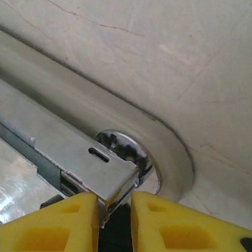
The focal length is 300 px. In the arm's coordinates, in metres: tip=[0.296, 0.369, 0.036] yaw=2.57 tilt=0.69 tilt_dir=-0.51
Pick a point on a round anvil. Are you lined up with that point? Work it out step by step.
Round anvil: at (133, 150)
Going straight down, the gripper lands at: (114, 207)
Error right in the picture ~ -0.002 m
Error up in the picture ~ 0.014 m
Picture right, in the arm's axes = (cos(yaw), sin(yaw)) = (cos(2.57), sin(2.57)) = (-0.841, 0.541)
Picture up, in the arm's axes = (-sin(yaw), cos(yaw)) = (-0.541, -0.841)
Move = error right * picture right + error up * picture up = -0.002 * (-0.841, 0.541) + 0.014 * (-0.541, -0.841) = (-0.006, -0.013) m
Target = tip + move = (0.296, 0.369) + (-0.006, -0.013) = (0.290, 0.356) m
Distance to move = sqrt((-0.006)**2 + (-0.013)**2) = 0.014 m
Lined up (within 0.02 m)? 0.014 < 0.02, so yes
